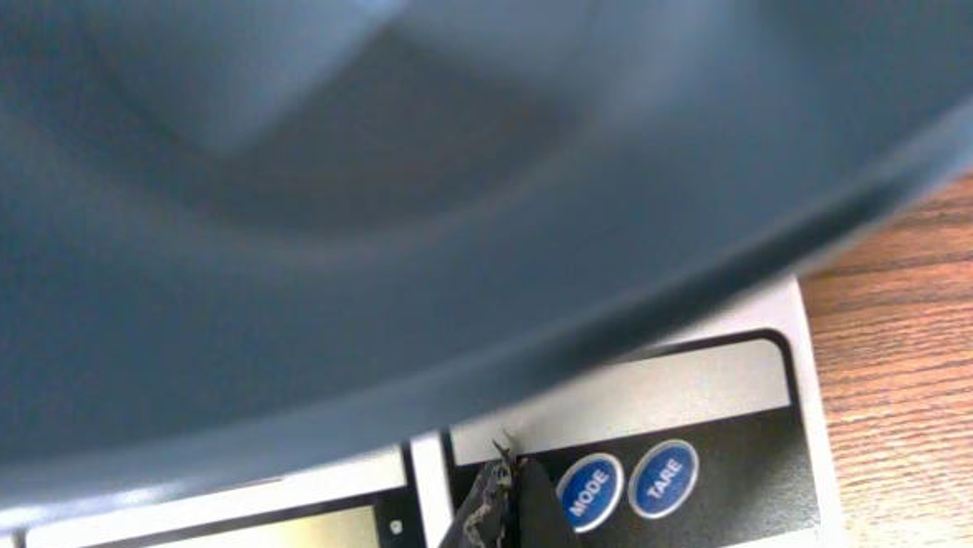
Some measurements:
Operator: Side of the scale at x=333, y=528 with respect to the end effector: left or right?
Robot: Left!
